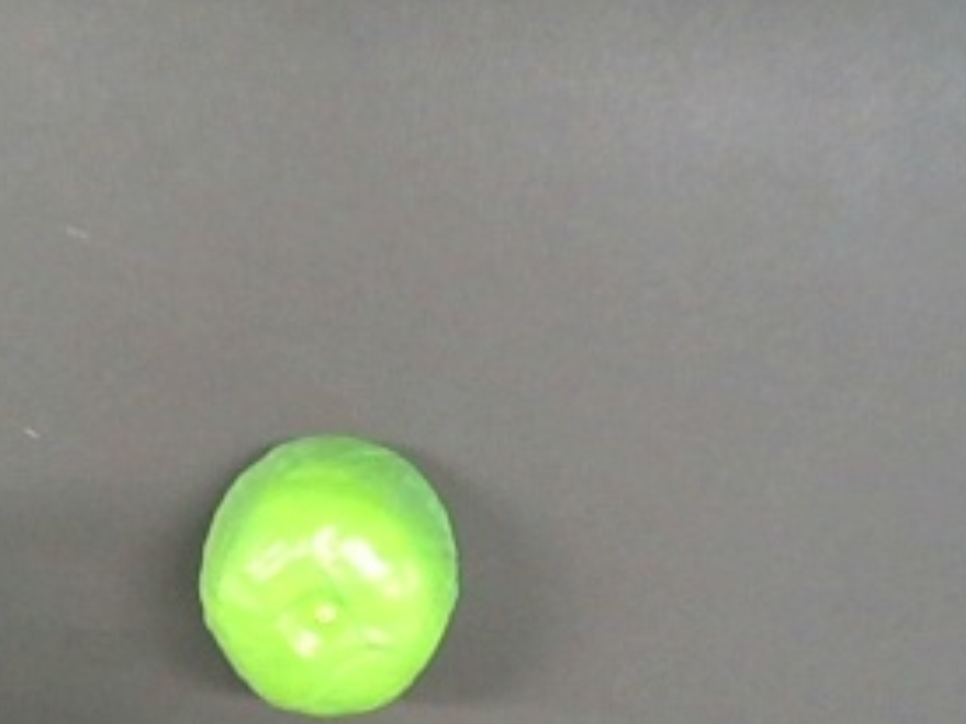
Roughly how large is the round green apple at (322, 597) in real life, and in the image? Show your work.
True size ~ 7.5 cm
Edge pixels: (285, 711), (373, 446)
Size in the image = sqrt((373 - 285)**2 + (711 - 446)**2) = 279 px
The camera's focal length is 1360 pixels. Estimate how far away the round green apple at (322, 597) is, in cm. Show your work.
Depth = focal length * true size / size in the image = 1360 * 7.5 / 279 = 36.6 cm
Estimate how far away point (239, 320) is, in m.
0.41
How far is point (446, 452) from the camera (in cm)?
42.2
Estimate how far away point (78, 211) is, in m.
0.41
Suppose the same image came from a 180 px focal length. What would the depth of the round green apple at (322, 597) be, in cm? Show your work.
Depth = focal length * true size / size in the image = 180 * 7.5 / 279 = 4.8 cm
